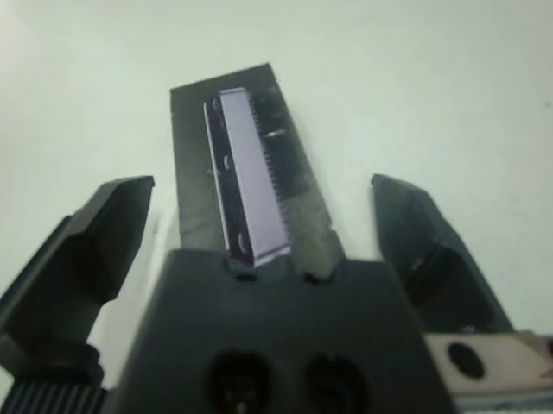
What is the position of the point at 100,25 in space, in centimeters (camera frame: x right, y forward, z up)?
(-13.0, 20.3, 14.9)

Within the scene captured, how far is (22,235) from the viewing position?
0.429 ft

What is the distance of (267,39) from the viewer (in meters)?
0.167

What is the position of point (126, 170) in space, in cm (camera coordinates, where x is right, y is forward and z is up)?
(-7.3, 13.8, 2.1)

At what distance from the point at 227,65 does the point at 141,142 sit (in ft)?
0.240

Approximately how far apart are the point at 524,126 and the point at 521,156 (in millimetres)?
18

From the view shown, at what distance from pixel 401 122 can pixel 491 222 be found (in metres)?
0.059

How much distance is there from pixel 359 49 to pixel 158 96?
0.126 metres

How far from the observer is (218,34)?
17.7 cm

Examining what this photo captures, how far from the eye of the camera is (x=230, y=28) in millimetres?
178

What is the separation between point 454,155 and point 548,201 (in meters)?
0.040

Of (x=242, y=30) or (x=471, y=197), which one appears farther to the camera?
(x=242, y=30)

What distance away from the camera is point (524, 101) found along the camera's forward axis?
0.399 feet

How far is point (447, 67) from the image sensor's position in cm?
13.7

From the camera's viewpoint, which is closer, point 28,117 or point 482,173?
point 482,173

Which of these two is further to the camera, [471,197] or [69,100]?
[69,100]

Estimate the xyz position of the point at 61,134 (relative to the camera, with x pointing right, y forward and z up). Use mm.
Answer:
(-124, 157, 46)

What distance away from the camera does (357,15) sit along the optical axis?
16.5 centimetres

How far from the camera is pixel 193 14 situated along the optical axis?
0.628ft

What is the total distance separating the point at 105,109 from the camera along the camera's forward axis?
0.160m

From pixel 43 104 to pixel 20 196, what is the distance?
0.072 metres
